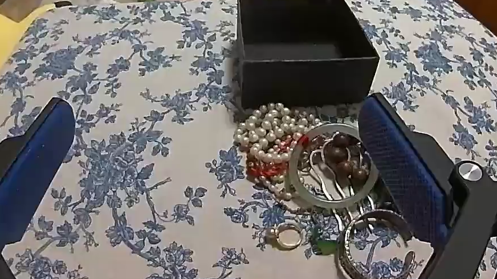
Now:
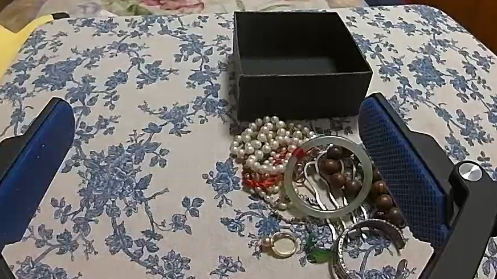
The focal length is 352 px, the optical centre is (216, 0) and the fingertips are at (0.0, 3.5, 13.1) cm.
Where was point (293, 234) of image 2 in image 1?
[298, 225]
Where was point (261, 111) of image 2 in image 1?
[265, 98]
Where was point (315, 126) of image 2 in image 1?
[321, 113]
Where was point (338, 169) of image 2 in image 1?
[344, 157]
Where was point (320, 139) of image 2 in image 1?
[325, 126]
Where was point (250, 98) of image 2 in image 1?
[254, 84]
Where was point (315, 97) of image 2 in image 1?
[321, 83]
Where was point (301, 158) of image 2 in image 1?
[306, 146]
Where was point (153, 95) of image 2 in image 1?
[155, 83]
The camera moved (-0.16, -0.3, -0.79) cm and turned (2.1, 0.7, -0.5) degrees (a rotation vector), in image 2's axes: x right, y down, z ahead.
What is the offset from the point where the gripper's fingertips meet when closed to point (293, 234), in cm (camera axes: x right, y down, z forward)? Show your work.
In image 1: (298, 225)
Lens distortion: too large to triangulate
Depth ≈ 21.2 cm
Right of the camera ≈ 5.7 cm
Down from the camera ≈ 17.3 cm
From the fingertips = (right, down, depth) − fingertips = (5.7, 17.3, 21.2) − (0.0, 3.5, 13.1) = (5.7, 13.8, 8.1) cm
Would closing now pinch that exact spot? no
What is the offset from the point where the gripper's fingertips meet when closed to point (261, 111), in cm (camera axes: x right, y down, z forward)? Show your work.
In image 1: (265, 98)
Lens distortion: small
With the camera's turn undone = (265, 98) rotated by (-2.1, -0.7, 0.5) degrees = (260, 112)
Disparity in x = 260 − 261 = -1 px, too small to triangulate
Depth ≈ 32.2 cm
Right of the camera ≈ 4.3 cm
Down from the camera ≈ 10.7 cm
From the fingertips = (right, down, depth) − fingertips = (4.3, 10.7, 32.2) − (0.0, 3.5, 13.1) = (4.3, 7.2, 19.1) cm
Would closing now pinch that exact spot? no
